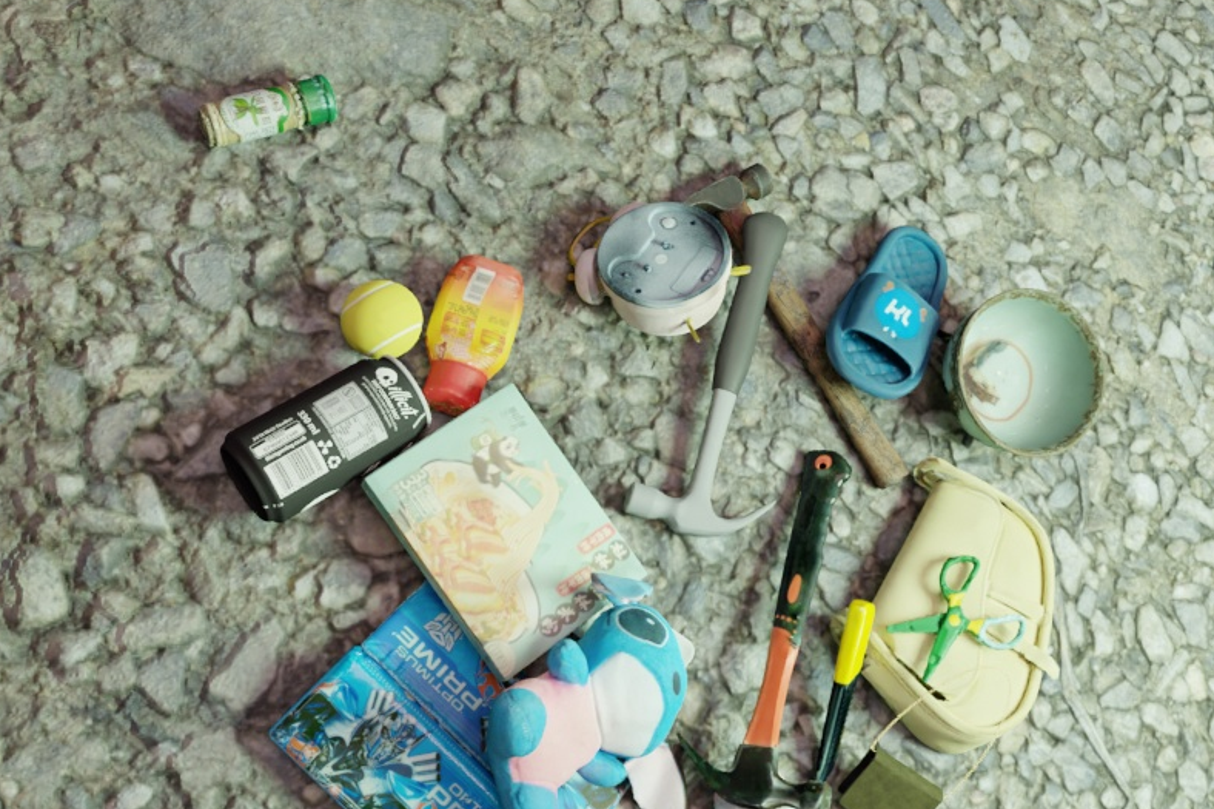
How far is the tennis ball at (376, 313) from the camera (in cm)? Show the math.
Edges: (339, 318), (424, 318)
Real size across the view ≈ 6.9 cm
Size in pixels = 424 − 339 = 85 px
Focal length ≈ 1410 px
Distance from the camera = focal length × real size ÷ size in pixels = 1410 × 6.9 ÷ 85 = 114.5 cm
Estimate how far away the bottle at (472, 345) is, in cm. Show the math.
Edges: (495, 260), (444, 413)
Real size across the view ≈ 13.7 cm
Size in pixels = √((495 − 444)² + (413 − 260)²) = 161 px
Distance from the camera = focal length × real size ÷ size in pixels = 1410 × 13.7 ÷ 161 = 120.0 cm
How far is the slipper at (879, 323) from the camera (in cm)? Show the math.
Edges: (913, 226), (863, 392)
Real size across the view ≈ 16.3 cm
Size in pixels = √((913 − 863)² + (392 − 226)²) = 173 px
Distance from the camera = focal length × real size ÷ size in pixels = 1410 × 16.3 ÷ 173 = 132.8 cm
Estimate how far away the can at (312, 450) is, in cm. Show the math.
Edges: (235, 488), (418, 384)
Real size across the view ≈ 16.5 cm
Size in pixels = √((418 − 235)² + (488 − 384)²) = 210 px
Distance from the camera = focal length × real size ÷ size in pixels = 1410 × 16.5 ÷ 210 = 110.8 cm
